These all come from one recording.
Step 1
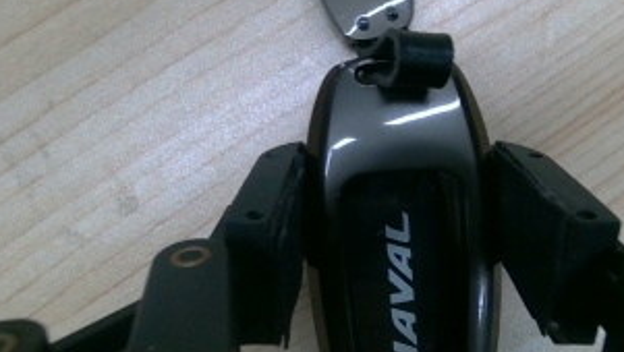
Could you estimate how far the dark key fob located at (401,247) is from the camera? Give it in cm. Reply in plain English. It's roughly 8.4 cm from the lens.
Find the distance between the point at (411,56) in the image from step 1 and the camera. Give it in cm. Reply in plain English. About 7.2 cm from the camera.
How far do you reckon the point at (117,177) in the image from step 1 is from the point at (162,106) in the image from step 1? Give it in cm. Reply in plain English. Around 2.1 cm, point to point.
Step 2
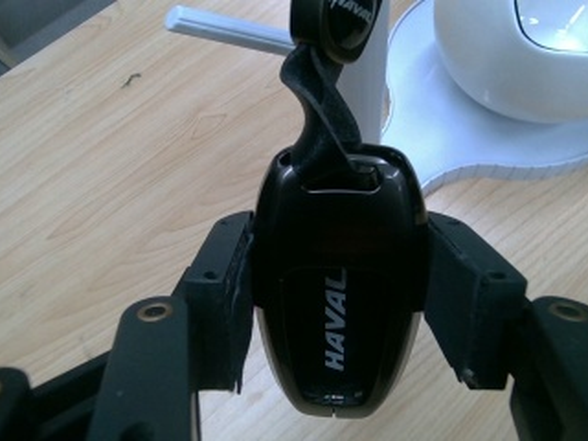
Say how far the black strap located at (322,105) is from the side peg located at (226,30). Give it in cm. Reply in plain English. Straight line: 5.4 cm.
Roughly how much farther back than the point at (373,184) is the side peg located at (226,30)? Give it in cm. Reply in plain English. Depth difference is 2.8 cm.
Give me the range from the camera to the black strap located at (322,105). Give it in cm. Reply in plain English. It's about 8.3 cm away.
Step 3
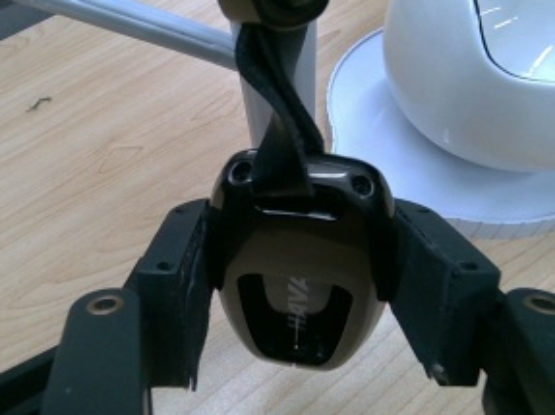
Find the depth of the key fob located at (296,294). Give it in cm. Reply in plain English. 10.4 cm, roughly.
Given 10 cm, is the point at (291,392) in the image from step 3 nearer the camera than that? nope
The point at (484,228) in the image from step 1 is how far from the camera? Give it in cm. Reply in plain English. The camera is 8.2 cm from the point at (484,228) in the image from step 1.
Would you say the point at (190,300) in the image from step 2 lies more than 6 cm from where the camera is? yep
